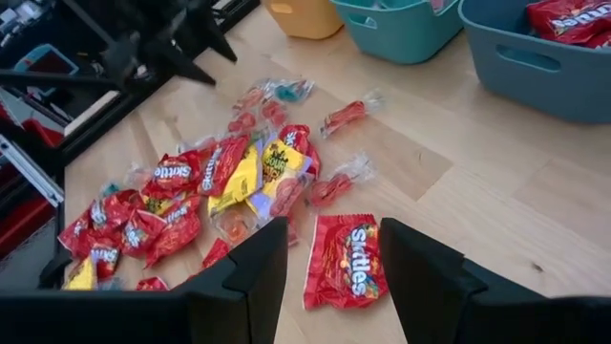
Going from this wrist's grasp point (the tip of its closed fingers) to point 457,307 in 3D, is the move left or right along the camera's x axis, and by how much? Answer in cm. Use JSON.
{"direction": "right", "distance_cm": 2.0}

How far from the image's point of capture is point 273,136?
37.8cm

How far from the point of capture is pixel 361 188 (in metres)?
0.291

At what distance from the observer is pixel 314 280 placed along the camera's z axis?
0.834 feet

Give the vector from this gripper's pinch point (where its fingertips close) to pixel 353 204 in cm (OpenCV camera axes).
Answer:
(3.4, 1.0, 17.5)

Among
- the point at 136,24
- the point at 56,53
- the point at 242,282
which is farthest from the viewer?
the point at 56,53

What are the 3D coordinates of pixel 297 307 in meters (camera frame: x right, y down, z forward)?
(-0.007, 0.109, 0.252)

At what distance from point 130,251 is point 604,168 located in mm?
444

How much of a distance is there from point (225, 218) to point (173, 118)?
27.9 cm

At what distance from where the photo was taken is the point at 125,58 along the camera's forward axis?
321mm

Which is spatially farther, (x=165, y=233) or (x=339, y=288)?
(x=165, y=233)

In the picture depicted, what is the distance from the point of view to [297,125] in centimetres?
35.6

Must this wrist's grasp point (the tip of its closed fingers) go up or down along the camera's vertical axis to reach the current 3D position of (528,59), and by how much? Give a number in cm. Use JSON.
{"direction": "up", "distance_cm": 10.5}

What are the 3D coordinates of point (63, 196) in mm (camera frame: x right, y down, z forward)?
(-425, 38, 536)

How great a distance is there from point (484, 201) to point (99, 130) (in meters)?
0.669

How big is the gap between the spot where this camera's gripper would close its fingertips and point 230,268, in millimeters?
50

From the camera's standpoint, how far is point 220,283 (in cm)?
6.1

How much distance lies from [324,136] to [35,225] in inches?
66.70

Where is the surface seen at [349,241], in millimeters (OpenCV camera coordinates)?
(37, 55, 256)

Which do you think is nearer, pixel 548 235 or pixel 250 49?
pixel 548 235

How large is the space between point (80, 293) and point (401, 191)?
26.1 centimetres

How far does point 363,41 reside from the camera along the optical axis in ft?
1.209

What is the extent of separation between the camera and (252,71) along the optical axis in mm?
506

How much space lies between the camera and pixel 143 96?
0.622 metres

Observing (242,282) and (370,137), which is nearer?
(242,282)

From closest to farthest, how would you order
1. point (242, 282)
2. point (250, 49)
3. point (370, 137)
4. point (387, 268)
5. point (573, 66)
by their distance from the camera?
point (242, 282), point (387, 268), point (573, 66), point (370, 137), point (250, 49)

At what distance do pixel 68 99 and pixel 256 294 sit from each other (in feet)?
9.363
